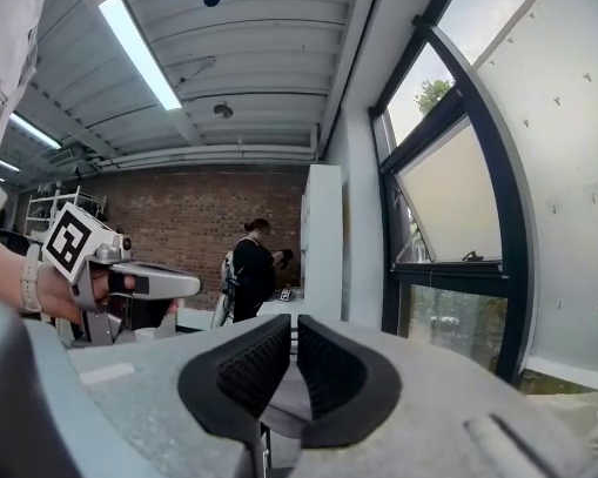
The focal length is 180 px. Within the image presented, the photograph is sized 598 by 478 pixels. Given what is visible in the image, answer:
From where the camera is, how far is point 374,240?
128.6 centimetres

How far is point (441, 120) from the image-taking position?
652 mm

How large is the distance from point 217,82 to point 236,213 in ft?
5.08

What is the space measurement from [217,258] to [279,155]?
1.54m

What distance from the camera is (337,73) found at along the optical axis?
3.630 ft

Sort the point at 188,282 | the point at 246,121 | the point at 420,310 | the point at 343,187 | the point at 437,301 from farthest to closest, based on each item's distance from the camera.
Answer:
the point at 246,121
the point at 343,187
the point at 420,310
the point at 437,301
the point at 188,282

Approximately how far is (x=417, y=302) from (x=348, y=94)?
1755mm

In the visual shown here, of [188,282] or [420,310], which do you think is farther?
[420,310]

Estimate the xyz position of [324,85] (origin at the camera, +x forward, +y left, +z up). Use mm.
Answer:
(1430, -269, 1554)

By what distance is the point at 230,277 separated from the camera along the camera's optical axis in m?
1.55

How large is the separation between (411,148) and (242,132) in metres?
2.13

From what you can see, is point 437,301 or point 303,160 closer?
point 437,301

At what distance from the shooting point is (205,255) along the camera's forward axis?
7.135 feet

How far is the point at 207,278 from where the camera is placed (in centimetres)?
214.7

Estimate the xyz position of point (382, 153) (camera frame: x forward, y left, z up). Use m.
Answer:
(1.308, -0.700, 0.710)

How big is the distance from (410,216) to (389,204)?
20.3 cm

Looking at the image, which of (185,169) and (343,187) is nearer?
(343,187)

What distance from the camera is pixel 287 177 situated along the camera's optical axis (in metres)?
2.32

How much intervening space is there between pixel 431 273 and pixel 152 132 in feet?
11.40

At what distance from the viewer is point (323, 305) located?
1.24m

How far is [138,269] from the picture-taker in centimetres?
15.8

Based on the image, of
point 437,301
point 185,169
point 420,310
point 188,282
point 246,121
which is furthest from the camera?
point 185,169

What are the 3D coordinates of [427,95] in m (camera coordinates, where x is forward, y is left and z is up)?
(0.773, -0.812, 0.888)
